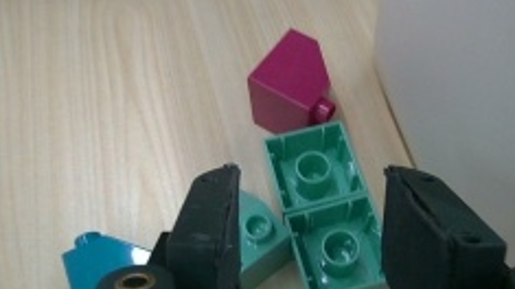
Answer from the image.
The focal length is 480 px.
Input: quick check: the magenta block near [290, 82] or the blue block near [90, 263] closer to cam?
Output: the blue block
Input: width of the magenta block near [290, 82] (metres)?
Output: 0.031 m
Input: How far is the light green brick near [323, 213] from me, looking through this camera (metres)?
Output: 0.167 m
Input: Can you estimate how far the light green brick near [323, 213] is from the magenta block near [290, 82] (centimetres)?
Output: 5.3 cm
